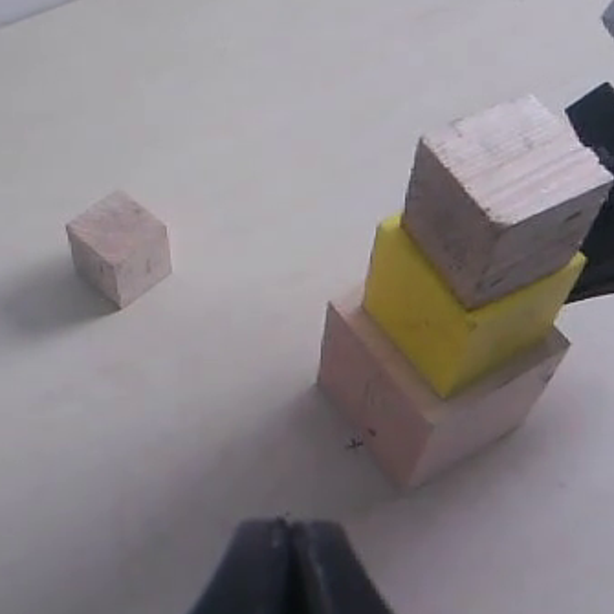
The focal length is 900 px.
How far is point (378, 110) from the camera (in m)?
0.594
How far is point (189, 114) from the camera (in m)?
0.583
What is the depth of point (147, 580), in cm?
42.4
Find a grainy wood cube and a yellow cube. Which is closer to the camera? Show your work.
Grainy wood cube: at (118, 241), depth ≈ 47.6 cm
Yellow cube: at (451, 343), depth ≈ 36.1 cm
Compare the depths: 36.1 < 47.6
Closer: yellow cube
